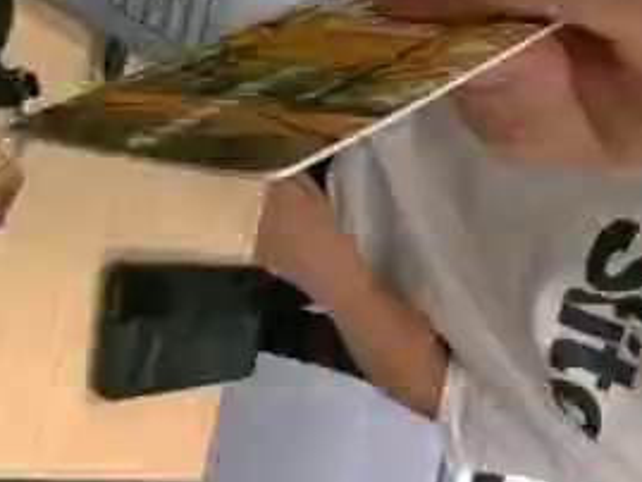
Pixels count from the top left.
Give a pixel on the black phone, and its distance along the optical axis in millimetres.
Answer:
(x=184, y=328), 625 mm
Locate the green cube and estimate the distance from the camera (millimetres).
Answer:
I can't see the green cube here.
